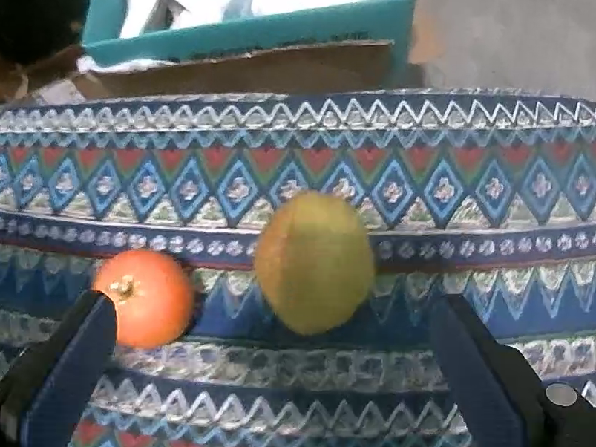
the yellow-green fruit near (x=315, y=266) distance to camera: 24.3 cm
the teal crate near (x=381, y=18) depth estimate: 42.9 cm
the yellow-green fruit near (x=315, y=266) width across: 6.9 cm
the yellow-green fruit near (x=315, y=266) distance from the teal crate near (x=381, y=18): 29.0 cm
